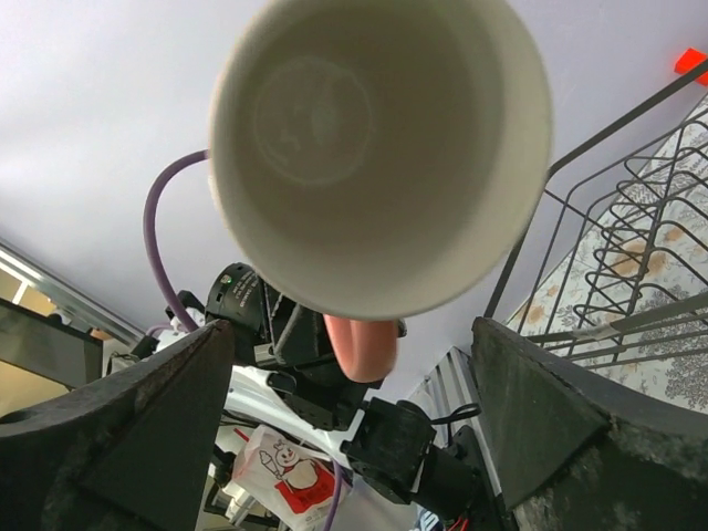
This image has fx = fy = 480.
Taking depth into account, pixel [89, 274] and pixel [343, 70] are thirty-one inches apart.
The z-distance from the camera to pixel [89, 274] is thirty-one inches.
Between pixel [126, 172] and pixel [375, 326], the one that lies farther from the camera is pixel [126, 172].
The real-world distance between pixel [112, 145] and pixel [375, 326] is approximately twenty-eight inches.
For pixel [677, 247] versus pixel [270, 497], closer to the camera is pixel [677, 247].
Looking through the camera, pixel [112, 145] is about twenty-eight inches away.
